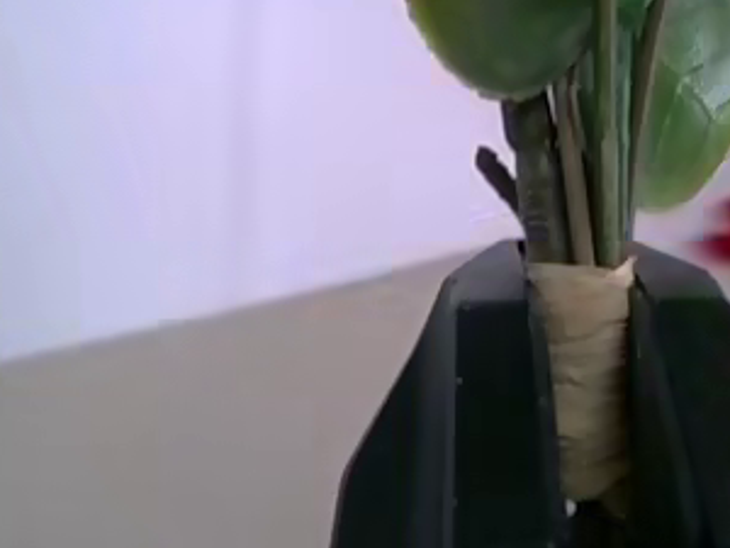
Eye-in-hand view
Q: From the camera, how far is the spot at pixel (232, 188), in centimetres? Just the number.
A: 77.8
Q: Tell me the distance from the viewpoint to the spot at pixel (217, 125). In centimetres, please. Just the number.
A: 75.2
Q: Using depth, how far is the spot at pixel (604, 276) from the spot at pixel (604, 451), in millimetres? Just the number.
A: 14
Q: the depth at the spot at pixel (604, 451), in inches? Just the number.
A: 3.1
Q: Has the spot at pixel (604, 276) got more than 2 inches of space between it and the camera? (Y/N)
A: Y
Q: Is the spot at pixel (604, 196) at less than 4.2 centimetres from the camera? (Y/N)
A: N
